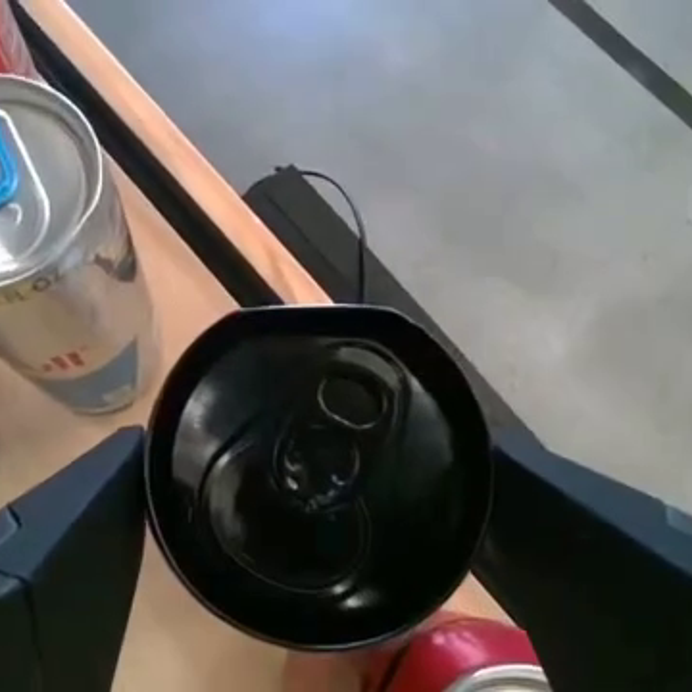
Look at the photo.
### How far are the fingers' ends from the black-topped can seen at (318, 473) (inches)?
roughly 0.6 inches

